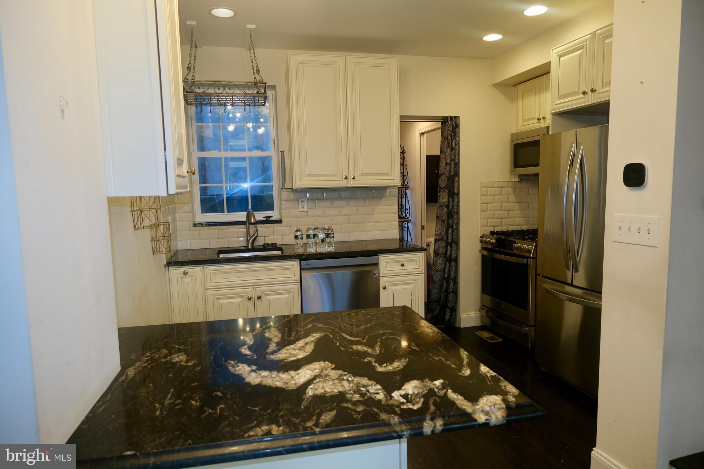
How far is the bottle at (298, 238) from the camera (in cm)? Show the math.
Edges: (297, 227), (299, 252)
Actual span ~ 19.8 cm
Apparent span = sqrt((299 - 297)**2 + (252 - 227)**2) = 25 px
Focal length ~ 450 px
Depth = focal length * actual span / apparent span = 450 * 19.8 / 25 = 356.4 cm
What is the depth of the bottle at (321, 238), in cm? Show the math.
Edges: (319, 225), (321, 252)
Actual span ~ 20.2 cm
Apparent span = sqrt((321 - 319)**2 + (252 - 225)**2) = 27 px
Depth = focal length * actual span / apparent span = 450 * 20.2 / 27 = 336.7 cm
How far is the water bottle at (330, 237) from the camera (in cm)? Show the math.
Edges: (330, 226), (329, 251)
Actual span ~ 19.6 cm
Apparent span = sqrt((330 - 329)**2 + (251 - 226)**2) = 25 px
Depth = focal length * actual span / apparent span = 450 * 19.6 / 25 = 352.8 cm
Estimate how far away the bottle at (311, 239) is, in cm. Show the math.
Edges: (309, 226), (311, 252)
Actual span ~ 20.2 cm
Apparent span = sqrt((311 - 309)**2 + (252 - 226)**2) = 26 px
Depth = focal length * actual span / apparent span = 450 * 20.2 / 26 = 349.6 cm
